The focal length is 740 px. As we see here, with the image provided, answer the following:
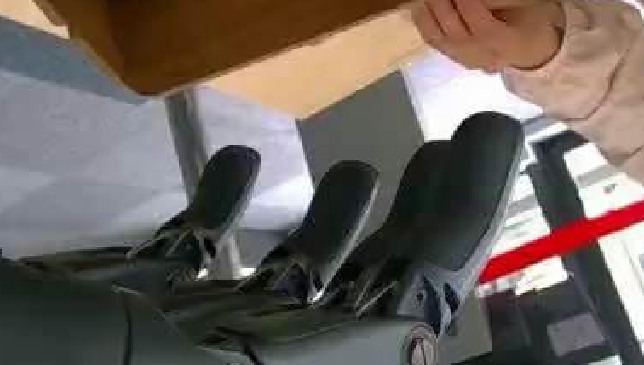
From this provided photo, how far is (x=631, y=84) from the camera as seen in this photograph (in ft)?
1.960

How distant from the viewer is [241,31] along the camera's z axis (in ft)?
0.835

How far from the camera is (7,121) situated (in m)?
2.112

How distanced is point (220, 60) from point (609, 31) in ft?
1.415

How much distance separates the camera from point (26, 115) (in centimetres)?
210.7

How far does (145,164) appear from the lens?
2710 mm

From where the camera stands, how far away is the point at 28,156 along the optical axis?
7.706ft

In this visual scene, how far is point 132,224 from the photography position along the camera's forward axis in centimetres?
321.1

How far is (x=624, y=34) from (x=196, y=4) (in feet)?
1.451

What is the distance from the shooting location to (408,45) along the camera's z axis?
599mm

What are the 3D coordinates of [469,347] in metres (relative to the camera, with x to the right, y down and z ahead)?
(0.214, 0.236, 1.071)

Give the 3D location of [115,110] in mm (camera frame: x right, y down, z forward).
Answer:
(-622, -222, 2250)

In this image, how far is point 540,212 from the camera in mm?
3472

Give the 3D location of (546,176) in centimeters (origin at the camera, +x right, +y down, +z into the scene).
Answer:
(108.2, -3.1, 351.0)
